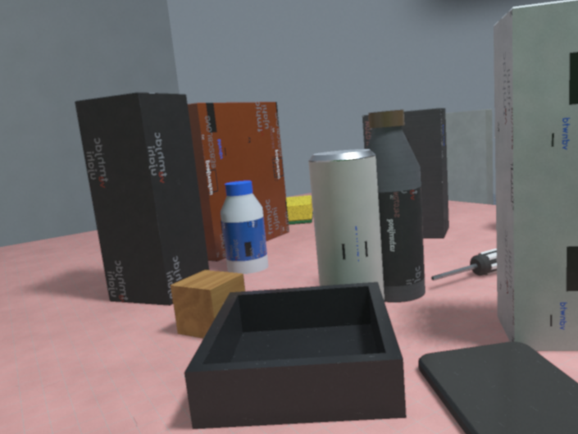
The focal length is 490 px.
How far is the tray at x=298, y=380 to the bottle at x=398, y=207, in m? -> 0.196 m.
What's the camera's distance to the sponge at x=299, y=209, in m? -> 0.805 m.
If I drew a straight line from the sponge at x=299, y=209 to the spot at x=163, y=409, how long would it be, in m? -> 0.535 m.
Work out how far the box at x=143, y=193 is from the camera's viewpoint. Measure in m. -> 0.459 m.
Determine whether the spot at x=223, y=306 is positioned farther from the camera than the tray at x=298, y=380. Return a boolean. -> True
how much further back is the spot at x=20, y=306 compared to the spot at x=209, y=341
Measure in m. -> 0.220 m.
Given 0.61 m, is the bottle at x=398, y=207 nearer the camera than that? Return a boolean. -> True
